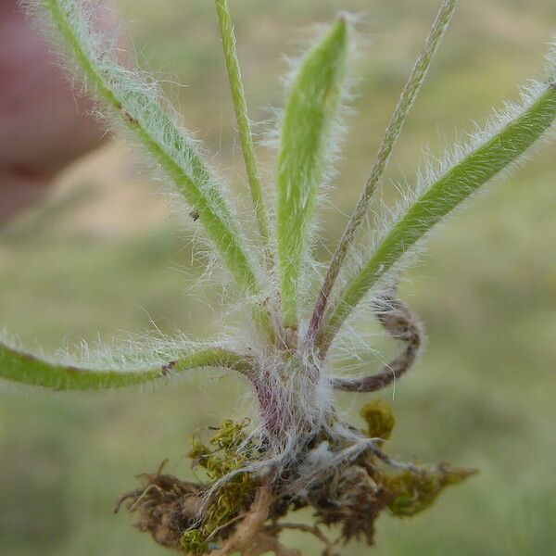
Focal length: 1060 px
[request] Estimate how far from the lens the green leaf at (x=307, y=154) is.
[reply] about 75 mm
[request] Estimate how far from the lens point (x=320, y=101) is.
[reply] about 71 mm
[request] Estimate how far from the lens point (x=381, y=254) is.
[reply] about 86 mm
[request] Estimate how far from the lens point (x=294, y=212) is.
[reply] about 83 mm
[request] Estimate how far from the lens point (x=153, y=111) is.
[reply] about 87 mm
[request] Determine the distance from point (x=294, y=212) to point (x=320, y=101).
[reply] about 13 mm
